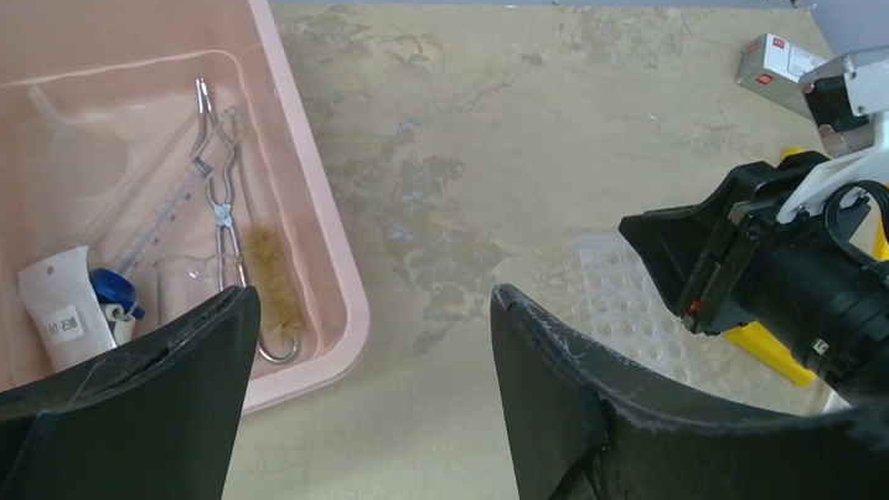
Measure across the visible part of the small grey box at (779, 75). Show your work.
Actual size ≈ 6.1 cm
Endpoints: (769, 98), (794, 45)
Apparent size = √((794 - 769)² + (98 - 45)²) = 59 px
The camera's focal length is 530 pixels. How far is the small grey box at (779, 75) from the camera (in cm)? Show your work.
Distance = focal length · actual size / apparent size = 530 · 6.1 / 59 = 54.8 cm
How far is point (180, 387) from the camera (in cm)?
9.5
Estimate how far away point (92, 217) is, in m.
0.393
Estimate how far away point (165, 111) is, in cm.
43.5
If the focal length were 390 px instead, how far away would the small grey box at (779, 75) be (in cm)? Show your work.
Distance = focal length · actual size / apparent size = 390 · 6.1 / 59 = 40.3 cm
